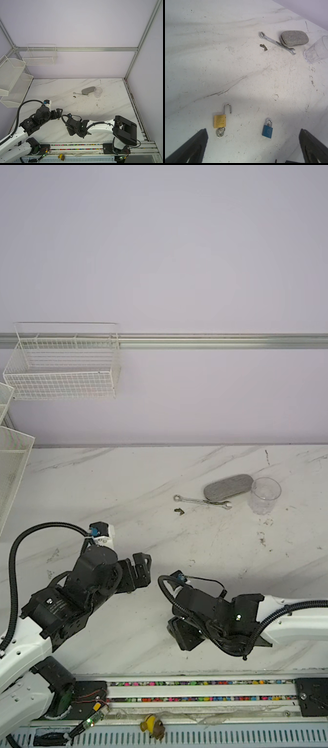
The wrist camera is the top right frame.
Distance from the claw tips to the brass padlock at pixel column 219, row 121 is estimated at 13.3 cm.
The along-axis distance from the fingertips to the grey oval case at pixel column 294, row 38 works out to 34.3 cm.
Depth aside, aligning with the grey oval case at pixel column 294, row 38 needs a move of 16.5 cm right and 6.6 cm up.
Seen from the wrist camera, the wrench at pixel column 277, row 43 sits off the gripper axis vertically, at 5.0 cm up.
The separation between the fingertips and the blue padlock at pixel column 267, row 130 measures 16.4 cm.
